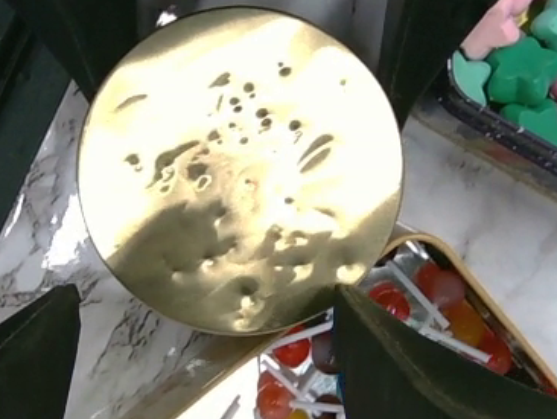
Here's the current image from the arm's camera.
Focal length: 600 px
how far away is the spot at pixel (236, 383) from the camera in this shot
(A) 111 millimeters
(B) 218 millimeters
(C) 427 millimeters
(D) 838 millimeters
(B)
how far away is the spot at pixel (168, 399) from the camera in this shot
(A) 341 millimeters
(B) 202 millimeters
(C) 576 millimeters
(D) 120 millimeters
(B)
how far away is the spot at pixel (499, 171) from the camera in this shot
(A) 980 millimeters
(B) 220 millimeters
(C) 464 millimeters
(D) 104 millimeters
(B)
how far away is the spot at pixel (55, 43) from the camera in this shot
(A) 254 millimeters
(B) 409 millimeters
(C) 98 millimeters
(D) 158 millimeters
(D)
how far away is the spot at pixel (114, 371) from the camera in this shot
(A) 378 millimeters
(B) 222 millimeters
(B)
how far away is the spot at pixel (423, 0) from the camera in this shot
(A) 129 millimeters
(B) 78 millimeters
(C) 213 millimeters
(A)
